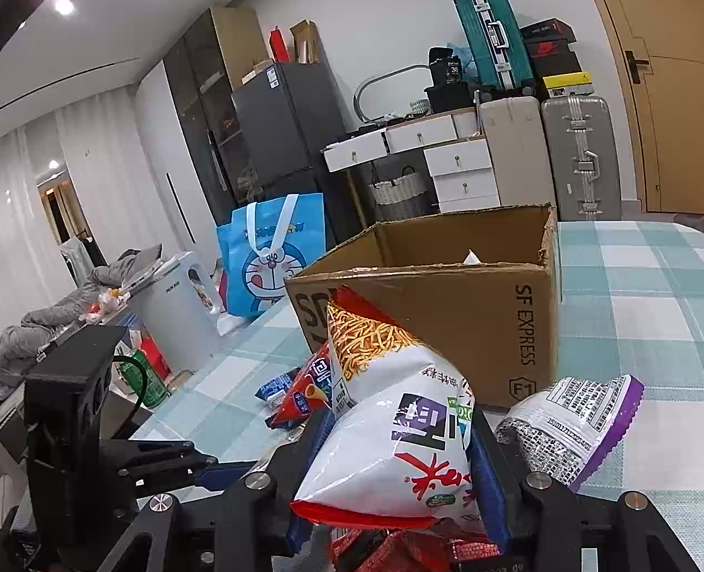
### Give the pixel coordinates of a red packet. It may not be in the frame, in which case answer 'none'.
(409,570)

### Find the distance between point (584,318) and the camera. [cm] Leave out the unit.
27.6

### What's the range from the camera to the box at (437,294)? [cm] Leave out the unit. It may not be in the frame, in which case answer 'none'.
19.8

